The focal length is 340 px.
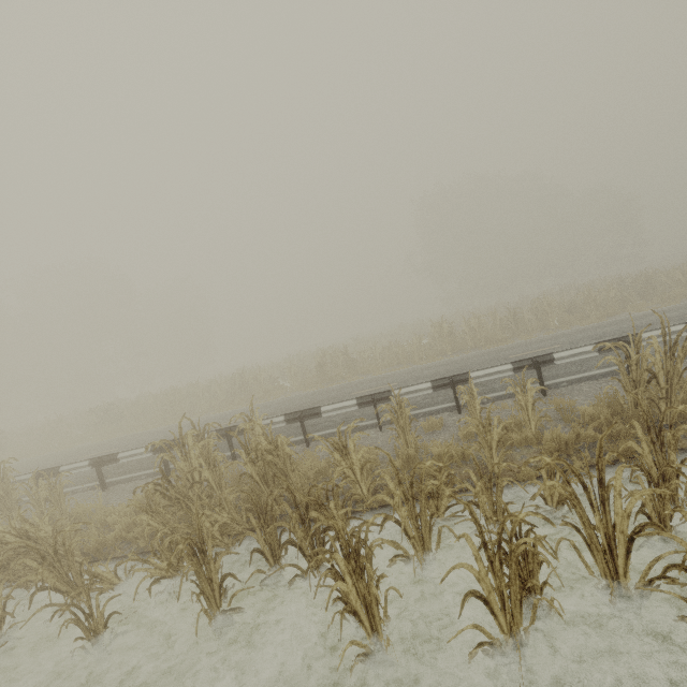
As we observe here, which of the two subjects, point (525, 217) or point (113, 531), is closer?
point (113, 531)

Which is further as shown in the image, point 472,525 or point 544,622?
point 472,525

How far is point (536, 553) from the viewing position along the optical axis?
3322 mm

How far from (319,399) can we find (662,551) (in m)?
10.6

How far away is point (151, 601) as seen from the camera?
18.5 ft

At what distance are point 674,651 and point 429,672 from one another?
89.1 inches

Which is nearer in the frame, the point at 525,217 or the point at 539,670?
the point at 539,670

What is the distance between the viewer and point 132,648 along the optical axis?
4848 millimetres

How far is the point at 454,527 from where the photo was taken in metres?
5.25

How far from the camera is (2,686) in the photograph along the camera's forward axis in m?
4.77

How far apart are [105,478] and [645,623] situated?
12563mm

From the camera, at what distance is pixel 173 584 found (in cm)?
518

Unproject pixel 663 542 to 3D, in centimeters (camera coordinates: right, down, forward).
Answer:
(365, 227, 391)

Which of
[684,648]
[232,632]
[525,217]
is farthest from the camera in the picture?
[525,217]

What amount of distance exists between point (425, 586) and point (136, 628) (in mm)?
4415

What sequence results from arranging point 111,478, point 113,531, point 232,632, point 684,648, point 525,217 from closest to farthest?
point 684,648, point 232,632, point 113,531, point 111,478, point 525,217

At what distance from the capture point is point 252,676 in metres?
3.97

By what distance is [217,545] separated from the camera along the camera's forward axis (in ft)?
17.5

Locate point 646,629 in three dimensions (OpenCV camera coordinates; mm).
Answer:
(3009, 2838, 3408)

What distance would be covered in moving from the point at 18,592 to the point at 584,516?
9.33 meters

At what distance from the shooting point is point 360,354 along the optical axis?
811 inches
